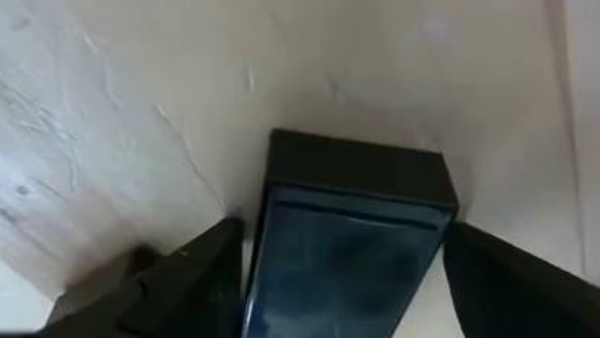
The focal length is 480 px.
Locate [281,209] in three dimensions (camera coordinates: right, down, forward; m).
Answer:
(-0.003, 0.007, 0.083)

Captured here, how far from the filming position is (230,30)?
0.250 feet

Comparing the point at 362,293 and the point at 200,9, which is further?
the point at 362,293

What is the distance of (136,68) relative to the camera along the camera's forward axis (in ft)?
0.27

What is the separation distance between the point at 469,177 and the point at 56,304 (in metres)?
0.10

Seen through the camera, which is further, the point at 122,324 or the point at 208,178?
the point at 208,178

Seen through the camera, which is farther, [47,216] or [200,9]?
[47,216]

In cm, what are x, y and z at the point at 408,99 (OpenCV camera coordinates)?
(1.9, -1.2, 8.3)

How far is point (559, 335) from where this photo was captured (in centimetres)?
6.7

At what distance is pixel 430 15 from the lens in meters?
0.07

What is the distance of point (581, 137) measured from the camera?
8.7cm

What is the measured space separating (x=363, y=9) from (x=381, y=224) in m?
0.04

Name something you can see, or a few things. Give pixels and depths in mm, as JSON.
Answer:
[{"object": "black flat rectangle", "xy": [341, 265], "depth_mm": 91}]

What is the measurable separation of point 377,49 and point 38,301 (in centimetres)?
10.8

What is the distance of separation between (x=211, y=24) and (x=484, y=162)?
0.06 m

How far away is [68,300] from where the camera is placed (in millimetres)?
115

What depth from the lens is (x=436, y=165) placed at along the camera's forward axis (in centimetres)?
8.9

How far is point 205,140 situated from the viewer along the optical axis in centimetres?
9.0
